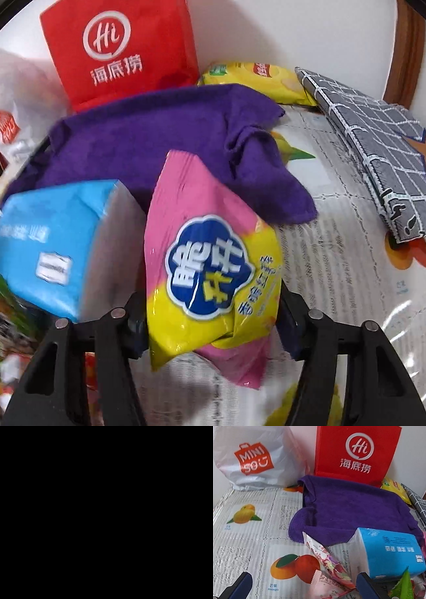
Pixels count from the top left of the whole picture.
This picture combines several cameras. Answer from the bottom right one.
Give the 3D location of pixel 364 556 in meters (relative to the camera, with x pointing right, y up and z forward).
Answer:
(0.066, -0.059, 0.161)

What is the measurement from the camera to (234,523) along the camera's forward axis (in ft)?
0.758

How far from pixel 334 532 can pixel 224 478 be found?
52.6cm

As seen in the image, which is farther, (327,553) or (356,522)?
(356,522)

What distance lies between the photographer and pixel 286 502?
304mm

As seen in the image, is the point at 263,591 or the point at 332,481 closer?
the point at 263,591

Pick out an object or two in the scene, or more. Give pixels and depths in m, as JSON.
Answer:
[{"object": "pink snack packets", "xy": [331, 591], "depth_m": 0.134}, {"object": "cluttered fruit-print tablecloth", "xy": [246, 551], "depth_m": 0.189}]

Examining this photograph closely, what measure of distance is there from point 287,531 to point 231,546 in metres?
0.117

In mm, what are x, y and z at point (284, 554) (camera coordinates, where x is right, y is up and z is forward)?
(-59, -71, 199)

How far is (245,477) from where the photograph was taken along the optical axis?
0.294 meters

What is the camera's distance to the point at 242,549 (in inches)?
7.46

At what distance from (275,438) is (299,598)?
0.319 m

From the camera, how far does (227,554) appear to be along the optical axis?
17.5cm

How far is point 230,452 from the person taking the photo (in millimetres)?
233

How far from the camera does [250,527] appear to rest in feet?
0.758

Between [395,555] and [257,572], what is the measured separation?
22.5 cm

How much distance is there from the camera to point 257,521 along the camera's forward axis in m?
0.245

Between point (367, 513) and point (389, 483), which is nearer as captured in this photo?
point (367, 513)
